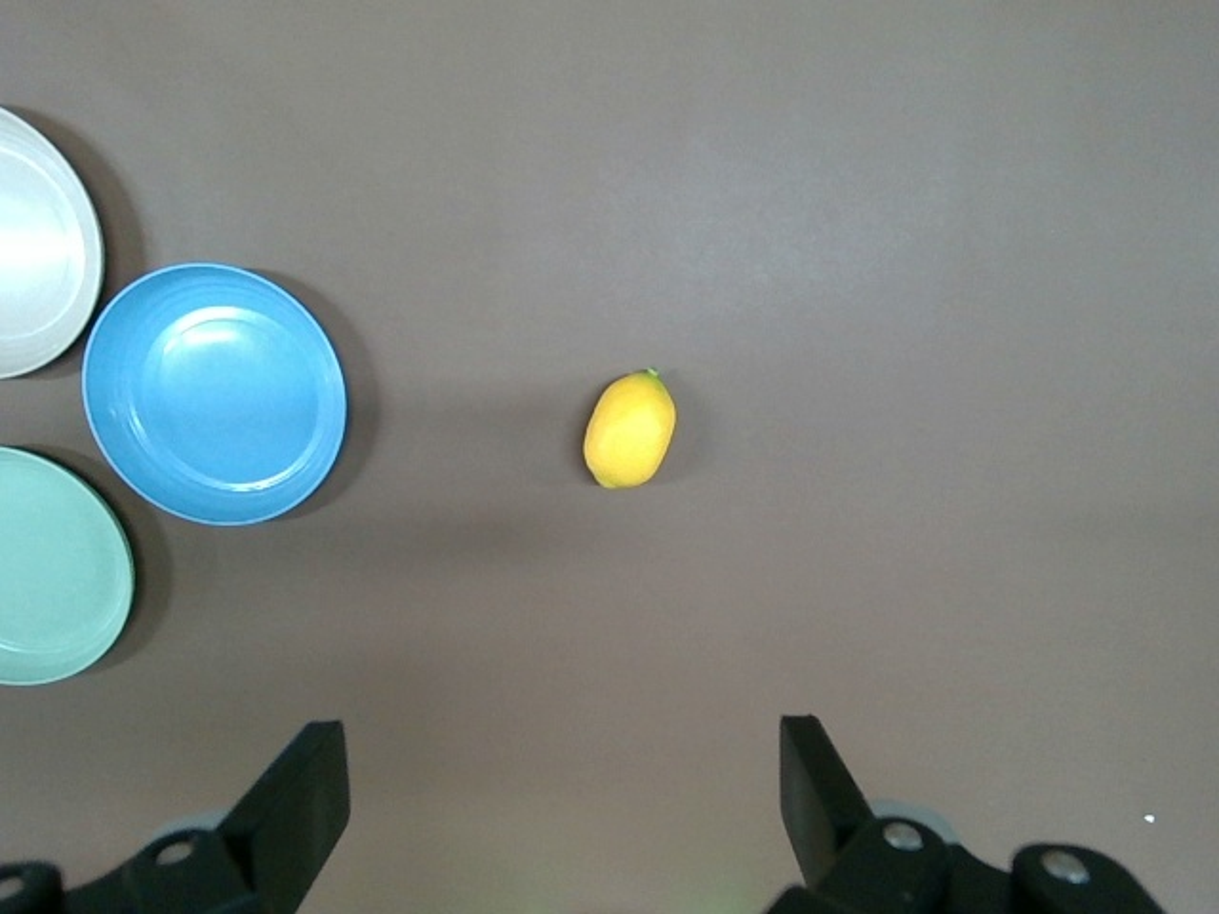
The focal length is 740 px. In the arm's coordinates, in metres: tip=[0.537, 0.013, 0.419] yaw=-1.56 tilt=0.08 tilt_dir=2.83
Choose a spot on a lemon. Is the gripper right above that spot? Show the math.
Lemon: at (629, 437)
Where the gripper would land: (606, 445)
Error right in the picture: about 0.016 m
Error up in the picture: about 0.007 m
Picture right, in the arm's axes = (cos(yaw), sin(yaw)) = (cos(-1.56), sin(-1.56)) = (0.011, -1.000)
Picture up, in the arm's axes = (-sin(yaw), cos(yaw)) = (1.000, 0.011)
Move = error right * picture right + error up * picture up = 0.016 * (0.011, -1.000) + 0.007 * (1.000, 0.011) = (0.007, -0.016) m
Target = tip + move = (0.537, 0.013) + (0.007, -0.016) = (0.544, -0.003) m
Length of the move = sqrt(0.007^2 + (-0.016)^2) = 0.017 m
Lined up (within 0.02 m)? 0.017 < 0.02, so yes
